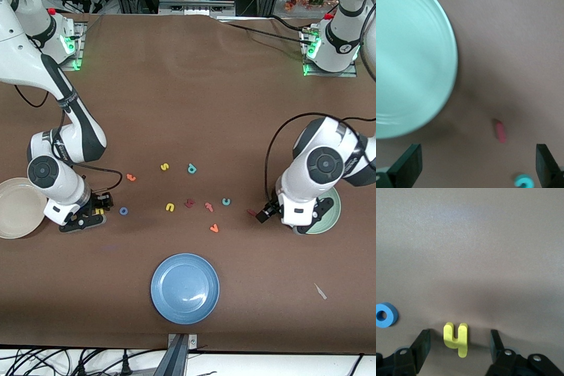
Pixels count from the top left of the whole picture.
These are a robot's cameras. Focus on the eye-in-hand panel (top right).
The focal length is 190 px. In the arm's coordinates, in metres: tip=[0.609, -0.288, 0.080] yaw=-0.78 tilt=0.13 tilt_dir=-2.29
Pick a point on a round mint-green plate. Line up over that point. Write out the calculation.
Round mint-green plate: pixel (405, 88)
Going straight down, the gripper lands at: (482, 107)
Error right in the image ≈ -0.095 m
Error up in the image ≈ 0.030 m
Image right, in the arm's axes = (cos(yaw), sin(yaw)) = (cos(-0.78), sin(-0.78)) = (0.711, -0.703)
Image up, in the arm's axes = (-sin(yaw), cos(yaw)) = (0.703, 0.711)
Move = error right × image right + error up × image up = -0.095 × (0.711, -0.703) + 0.030 × (0.703, 0.711) = (-0.046, 0.088) m
Target = tip + move = (0.609, -0.288) + (-0.046, 0.088) = (0.563, -0.200) m
Distance to move = √((-0.046)² + 0.088²) = 0.099 m
Lined up before the move (within 0.02 m)? 0.099 ≥ 0.02, so no
